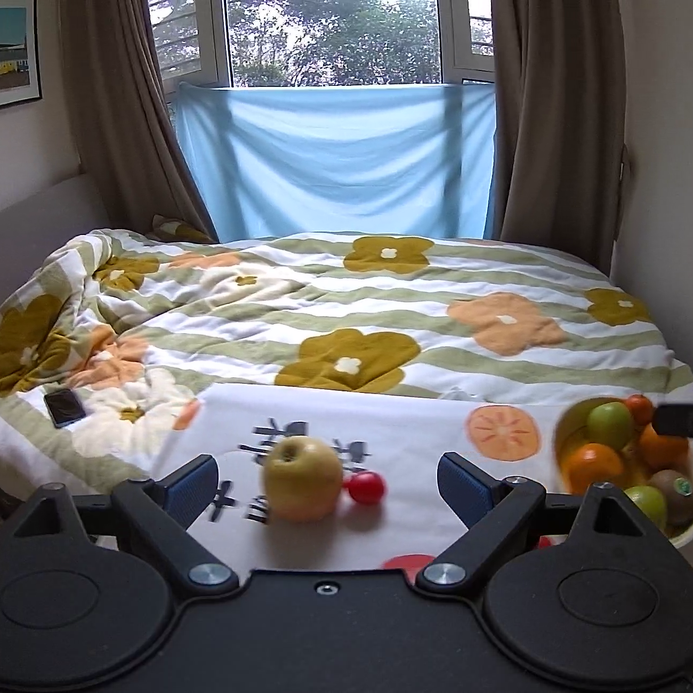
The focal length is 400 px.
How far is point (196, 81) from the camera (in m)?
1.281
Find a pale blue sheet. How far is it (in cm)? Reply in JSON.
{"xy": [291, 160], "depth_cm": 146.9}
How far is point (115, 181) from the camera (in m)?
1.433
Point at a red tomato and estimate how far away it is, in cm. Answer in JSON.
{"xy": [365, 487], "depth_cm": 32.9}
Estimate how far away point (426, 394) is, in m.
0.693
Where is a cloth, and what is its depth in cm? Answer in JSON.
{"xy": [569, 95], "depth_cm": 96.6}
